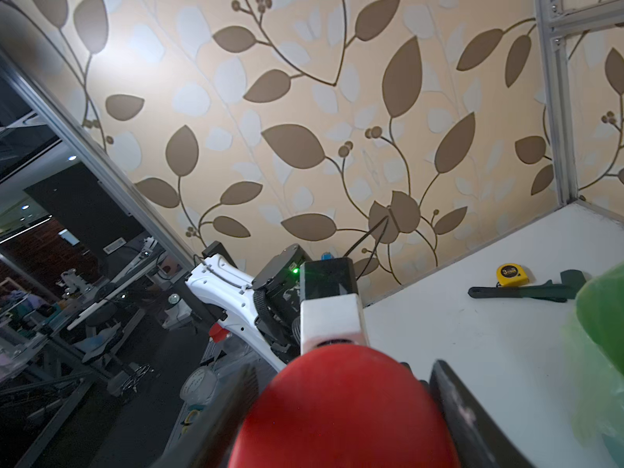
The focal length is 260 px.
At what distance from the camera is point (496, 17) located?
1.740 ft

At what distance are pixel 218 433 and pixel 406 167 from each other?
69.8cm

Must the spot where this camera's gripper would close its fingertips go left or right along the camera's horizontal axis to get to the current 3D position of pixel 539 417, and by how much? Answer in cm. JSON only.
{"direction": "right", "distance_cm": 35.5}

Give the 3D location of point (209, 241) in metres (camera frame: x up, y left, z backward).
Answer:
(-0.019, 0.289, -0.789)

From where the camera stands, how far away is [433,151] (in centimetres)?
65.5

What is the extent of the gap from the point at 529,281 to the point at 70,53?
110.3 centimetres

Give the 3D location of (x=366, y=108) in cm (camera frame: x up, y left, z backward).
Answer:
(28.4, -13.4, -62.0)

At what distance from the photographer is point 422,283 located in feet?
2.400

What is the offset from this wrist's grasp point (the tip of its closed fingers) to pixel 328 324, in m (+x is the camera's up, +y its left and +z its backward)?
(0.004, 0.002, -0.044)

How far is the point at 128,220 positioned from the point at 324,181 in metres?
0.645

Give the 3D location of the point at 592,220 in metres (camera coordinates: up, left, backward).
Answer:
(0.031, -0.690, -0.569)

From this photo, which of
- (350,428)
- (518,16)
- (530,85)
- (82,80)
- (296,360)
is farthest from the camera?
(82,80)

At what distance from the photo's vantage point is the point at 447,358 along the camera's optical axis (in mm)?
539

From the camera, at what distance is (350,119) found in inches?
24.89

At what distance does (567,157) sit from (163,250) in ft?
4.061

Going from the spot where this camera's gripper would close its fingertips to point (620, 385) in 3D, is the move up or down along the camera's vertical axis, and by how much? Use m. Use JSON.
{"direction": "down", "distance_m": 0.068}

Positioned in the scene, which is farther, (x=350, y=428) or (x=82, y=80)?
(x=82, y=80)

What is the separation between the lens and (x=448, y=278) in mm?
693

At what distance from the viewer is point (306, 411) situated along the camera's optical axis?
78 millimetres

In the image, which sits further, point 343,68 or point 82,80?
point 82,80

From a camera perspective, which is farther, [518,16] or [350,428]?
[518,16]

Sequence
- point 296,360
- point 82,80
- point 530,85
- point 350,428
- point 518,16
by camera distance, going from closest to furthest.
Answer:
point 350,428 → point 296,360 → point 518,16 → point 530,85 → point 82,80

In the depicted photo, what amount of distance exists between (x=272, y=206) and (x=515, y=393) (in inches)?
25.50

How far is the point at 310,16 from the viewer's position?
0.551m

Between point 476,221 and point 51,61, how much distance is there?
3.594 feet

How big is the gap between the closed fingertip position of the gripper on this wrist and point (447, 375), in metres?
0.036

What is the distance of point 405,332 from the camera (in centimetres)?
64.7
